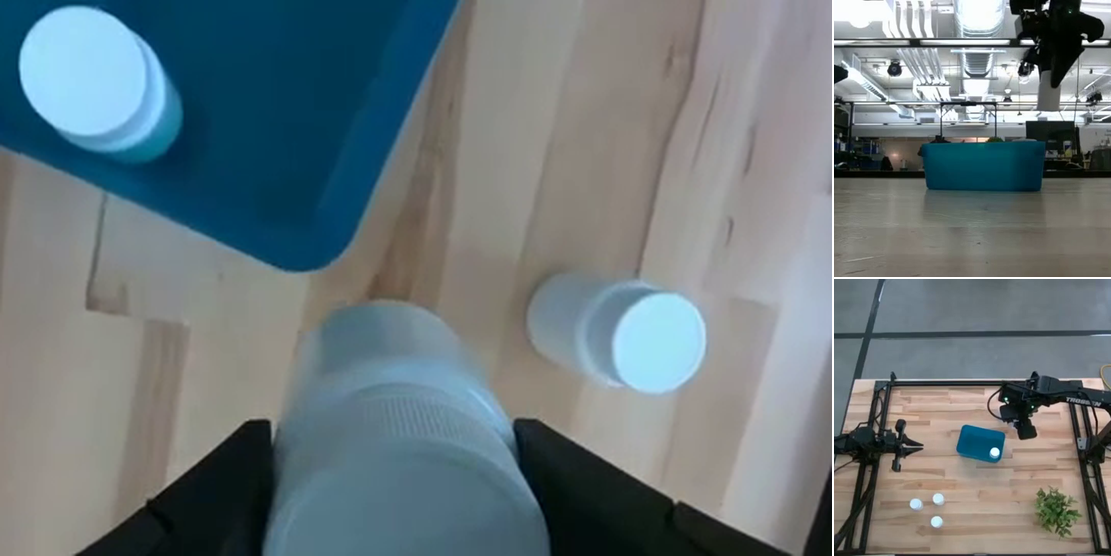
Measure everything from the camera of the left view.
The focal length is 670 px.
the pill bottle seen at x=396, y=522 camera distance: 7.7 cm
the pill bottle seen at x=396, y=522 lateral offset: left: 0.4 cm
